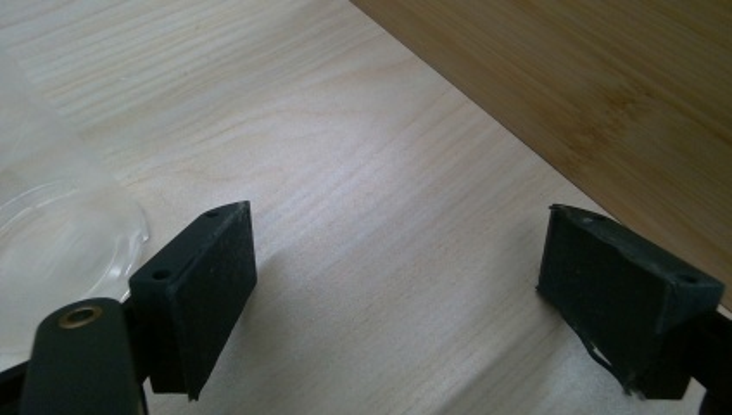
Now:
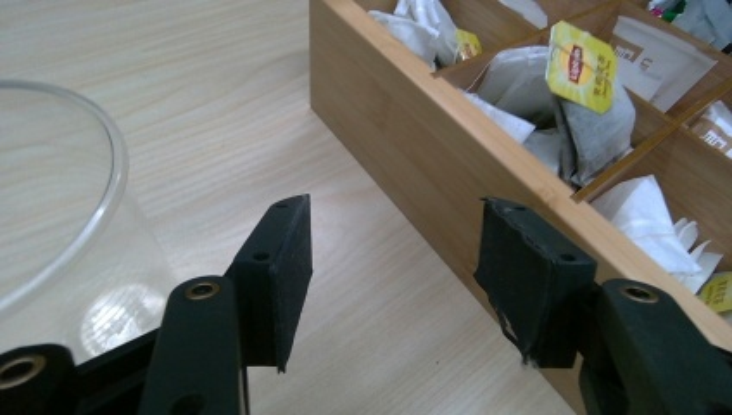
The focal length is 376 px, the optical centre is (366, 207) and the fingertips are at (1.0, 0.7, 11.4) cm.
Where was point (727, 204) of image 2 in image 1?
out of view
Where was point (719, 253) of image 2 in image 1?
out of view
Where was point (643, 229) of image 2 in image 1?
out of view
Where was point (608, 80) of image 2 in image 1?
out of view
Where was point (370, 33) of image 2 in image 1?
out of view
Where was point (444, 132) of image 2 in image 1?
out of view
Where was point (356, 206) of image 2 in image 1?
[388, 84]
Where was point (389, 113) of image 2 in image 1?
out of view
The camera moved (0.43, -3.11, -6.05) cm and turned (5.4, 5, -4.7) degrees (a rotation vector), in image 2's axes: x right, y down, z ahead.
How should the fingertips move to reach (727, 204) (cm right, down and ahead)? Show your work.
Same point in image 1: out of view, so can't triangulate
Depth ≈ 14.7 cm
Right of the camera ≈ 14.3 cm
Down from the camera ≈ -0.1 cm
From the fingertips = (right, down, depth) − fingertips = (14.3, -0.1, 14.7) − (1.0, 0.7, 11.4) = (13.3, -0.8, 3.3) cm
Is that point where the fingertips would close? no
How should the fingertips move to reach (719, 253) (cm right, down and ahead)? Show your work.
Same point in image 1: out of view, so can't triangulate
Depth ≈ 15.6 cm
Right of the camera ≈ 14.8 cm
Down from the camera ≈ 1.9 cm
From the fingertips = (right, down, depth) − fingertips = (14.8, 1.9, 15.6) − (1.0, 0.7, 11.4) = (13.8, 1.2, 4.2) cm
Is that point where the fingertips would close? no
